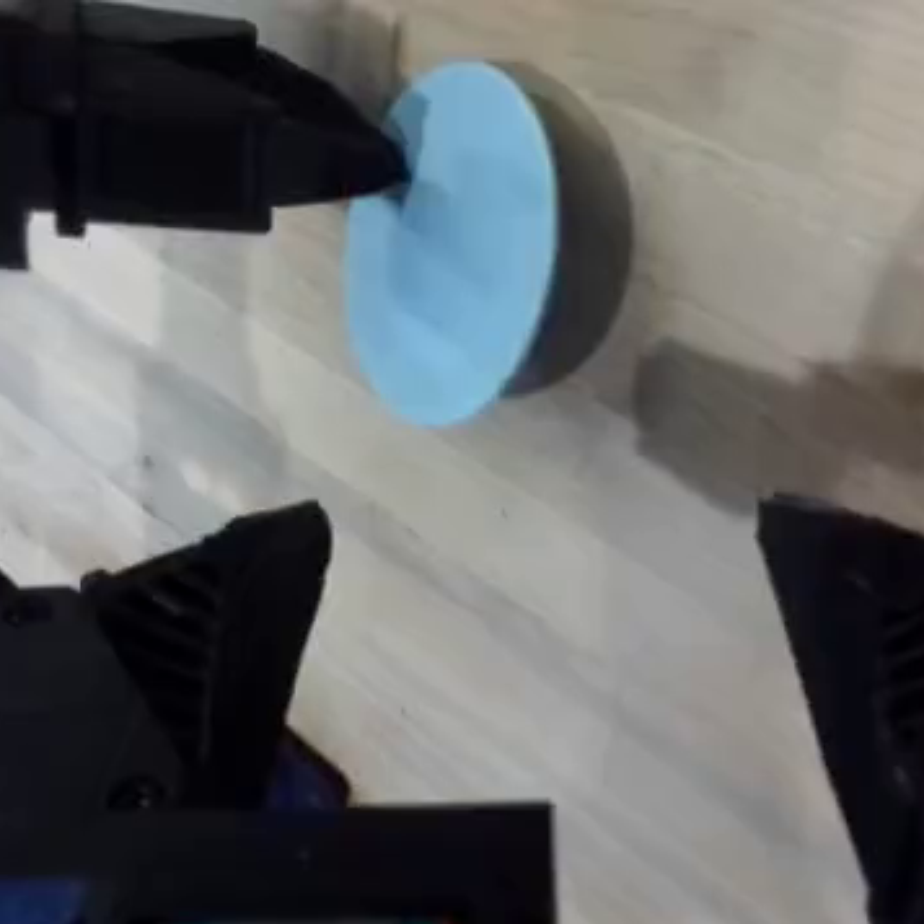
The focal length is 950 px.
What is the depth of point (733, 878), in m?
0.341
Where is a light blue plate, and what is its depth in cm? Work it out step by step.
Position in the image: (454, 242)
Opposite edges: (431, 426), (472, 63)
Apparent size = sqrt((472 - 431)^2 + (426 - 63)^2) = 365 px
Physical size: about 11.5 cm
Distance = focal length * physical size / apparent size = 950 * 11.5 / 365 = 29.9 cm
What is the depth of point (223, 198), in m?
0.271
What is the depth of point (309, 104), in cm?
30.9
